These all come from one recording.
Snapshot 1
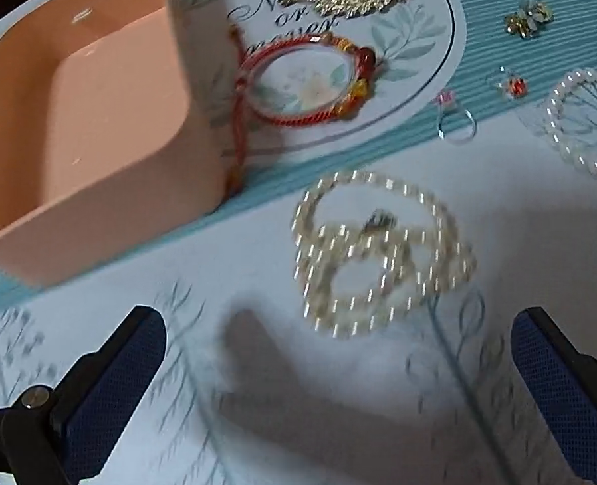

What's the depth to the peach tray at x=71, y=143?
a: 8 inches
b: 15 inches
a
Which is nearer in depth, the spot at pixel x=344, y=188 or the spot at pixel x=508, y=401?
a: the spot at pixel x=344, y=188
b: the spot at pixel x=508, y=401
b
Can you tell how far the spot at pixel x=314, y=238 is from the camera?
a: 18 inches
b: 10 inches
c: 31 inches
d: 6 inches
d
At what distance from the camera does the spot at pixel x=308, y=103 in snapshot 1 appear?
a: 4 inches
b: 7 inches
b
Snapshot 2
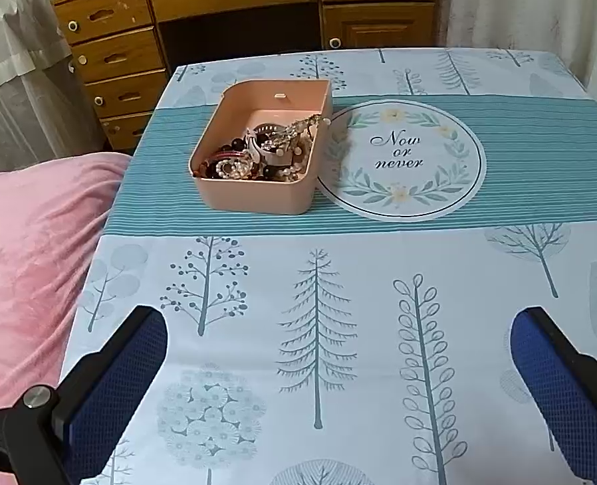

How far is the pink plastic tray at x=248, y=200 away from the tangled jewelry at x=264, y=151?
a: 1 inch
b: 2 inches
b
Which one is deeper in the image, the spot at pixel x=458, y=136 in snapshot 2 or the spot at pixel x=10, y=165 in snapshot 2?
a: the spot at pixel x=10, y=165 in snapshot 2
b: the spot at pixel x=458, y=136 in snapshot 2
a
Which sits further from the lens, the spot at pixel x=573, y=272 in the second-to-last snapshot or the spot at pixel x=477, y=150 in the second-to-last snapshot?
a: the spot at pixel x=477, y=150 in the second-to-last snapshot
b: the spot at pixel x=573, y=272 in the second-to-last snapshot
a
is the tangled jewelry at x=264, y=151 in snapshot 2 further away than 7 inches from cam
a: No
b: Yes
b
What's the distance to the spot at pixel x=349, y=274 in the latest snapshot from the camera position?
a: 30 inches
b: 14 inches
b
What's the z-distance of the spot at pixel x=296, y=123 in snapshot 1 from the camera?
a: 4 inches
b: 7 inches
b
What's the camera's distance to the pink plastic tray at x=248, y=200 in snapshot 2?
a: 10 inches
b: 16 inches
b
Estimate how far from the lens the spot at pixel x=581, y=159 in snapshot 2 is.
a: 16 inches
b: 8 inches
a
